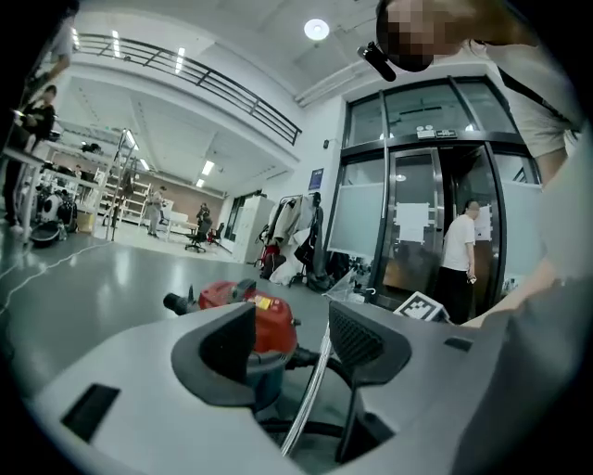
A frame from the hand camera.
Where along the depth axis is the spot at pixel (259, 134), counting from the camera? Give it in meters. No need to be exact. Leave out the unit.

2.6

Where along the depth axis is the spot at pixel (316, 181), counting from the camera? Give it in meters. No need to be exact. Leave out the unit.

2.7

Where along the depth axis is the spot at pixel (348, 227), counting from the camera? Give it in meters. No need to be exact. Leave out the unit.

2.4

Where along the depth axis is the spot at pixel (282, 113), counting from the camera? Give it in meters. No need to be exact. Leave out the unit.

3.1

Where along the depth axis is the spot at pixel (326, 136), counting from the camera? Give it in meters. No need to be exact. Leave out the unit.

2.8

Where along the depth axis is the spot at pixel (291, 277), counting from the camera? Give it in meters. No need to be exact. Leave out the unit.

2.1

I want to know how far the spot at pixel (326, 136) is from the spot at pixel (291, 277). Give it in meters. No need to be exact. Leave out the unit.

3.1

